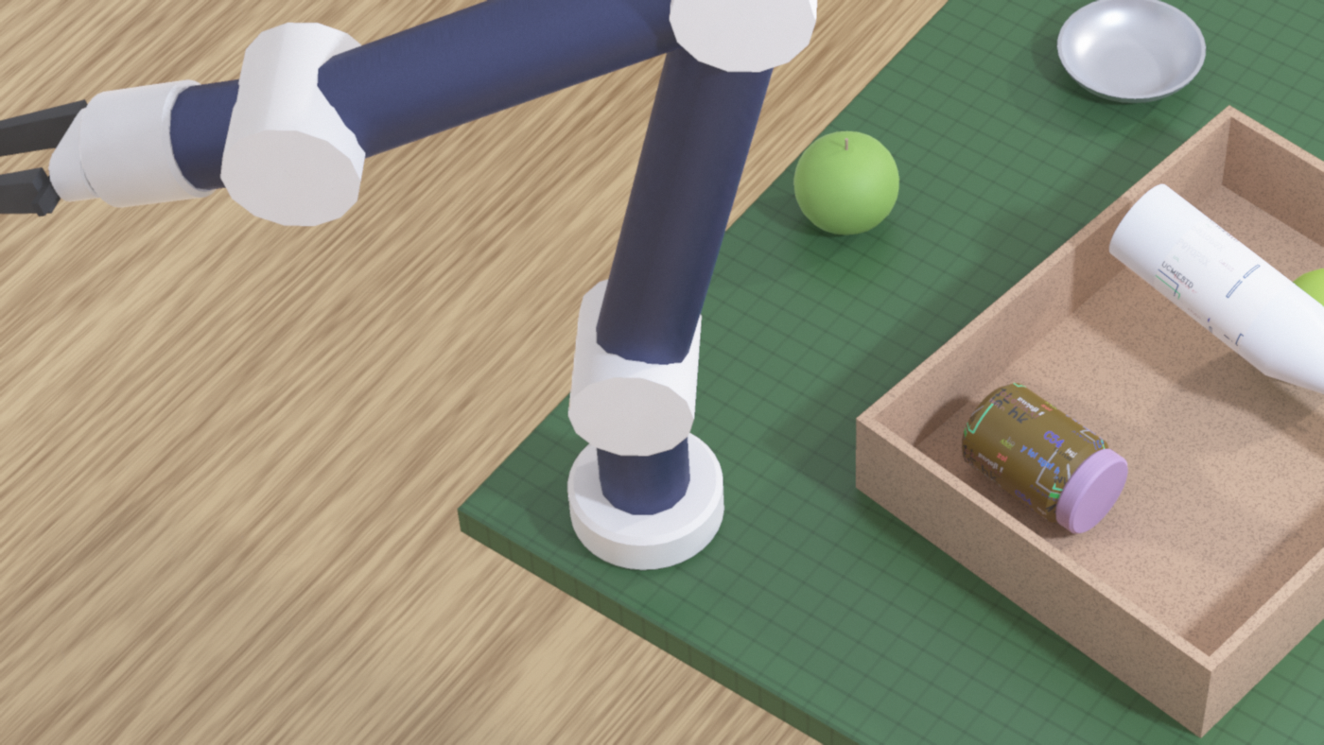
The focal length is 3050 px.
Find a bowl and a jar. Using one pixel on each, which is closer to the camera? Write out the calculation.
Bowl: at (1131, 49), depth ≈ 236.2 cm
Jar: at (1043, 458), depth ≈ 203.3 cm
Depths: 203.3 < 236.2
Answer: jar
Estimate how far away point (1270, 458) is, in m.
2.10
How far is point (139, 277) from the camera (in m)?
3.20
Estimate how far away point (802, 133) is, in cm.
329.1
